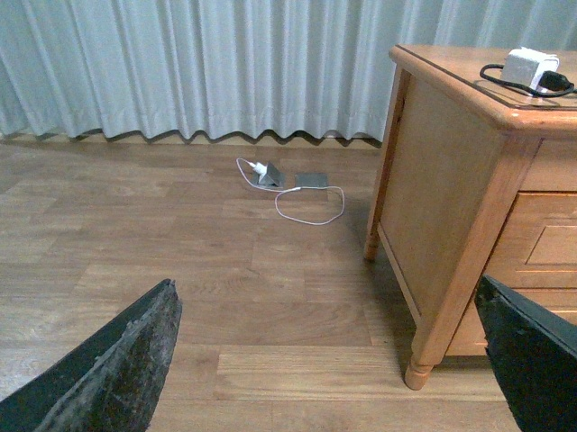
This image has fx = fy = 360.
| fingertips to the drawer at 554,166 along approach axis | 0.28 m. |
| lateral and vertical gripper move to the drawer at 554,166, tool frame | 0.28 m to the right, 0.07 m down. |
